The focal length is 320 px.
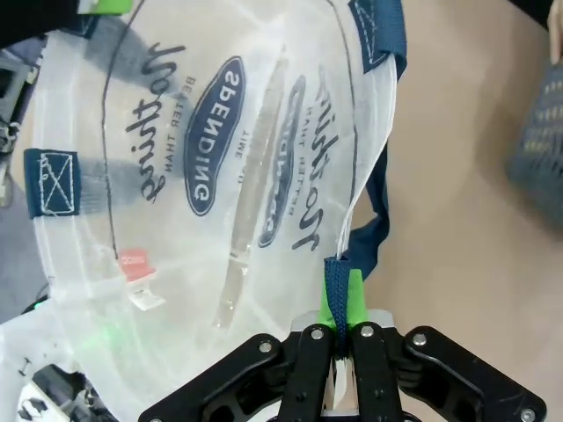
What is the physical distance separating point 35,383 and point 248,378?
893 mm

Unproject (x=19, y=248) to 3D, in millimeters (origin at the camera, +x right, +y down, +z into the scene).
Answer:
(-1441, 157, 1385)

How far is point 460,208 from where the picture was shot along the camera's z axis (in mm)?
315

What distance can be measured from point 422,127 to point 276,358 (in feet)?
1.03

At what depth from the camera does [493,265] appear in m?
0.31

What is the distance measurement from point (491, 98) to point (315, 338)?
0.36 m

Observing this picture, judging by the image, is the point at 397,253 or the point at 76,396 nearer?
the point at 397,253

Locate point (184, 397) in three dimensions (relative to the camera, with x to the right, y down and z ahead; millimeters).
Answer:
(-26, 50, 78)

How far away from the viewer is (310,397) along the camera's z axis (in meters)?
0.08

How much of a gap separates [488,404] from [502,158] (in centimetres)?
33.5

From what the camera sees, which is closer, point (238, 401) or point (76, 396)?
point (238, 401)

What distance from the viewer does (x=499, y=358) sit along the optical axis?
30.4 centimetres

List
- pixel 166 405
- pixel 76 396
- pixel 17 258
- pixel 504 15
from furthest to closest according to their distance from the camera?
1. pixel 17 258
2. pixel 76 396
3. pixel 504 15
4. pixel 166 405

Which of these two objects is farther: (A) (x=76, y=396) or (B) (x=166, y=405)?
(A) (x=76, y=396)

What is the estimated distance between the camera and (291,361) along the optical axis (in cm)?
9.6

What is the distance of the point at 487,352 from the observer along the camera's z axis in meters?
0.31

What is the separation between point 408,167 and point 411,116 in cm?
5.9

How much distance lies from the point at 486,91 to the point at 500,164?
0.09m

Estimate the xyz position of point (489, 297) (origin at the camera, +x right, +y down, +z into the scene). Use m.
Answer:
(0.246, 0.089, 0.308)

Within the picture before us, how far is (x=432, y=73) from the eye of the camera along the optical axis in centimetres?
31.7

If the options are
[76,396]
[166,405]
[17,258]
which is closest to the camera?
[166,405]

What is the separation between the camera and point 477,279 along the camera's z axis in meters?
0.31

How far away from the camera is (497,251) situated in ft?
1.00
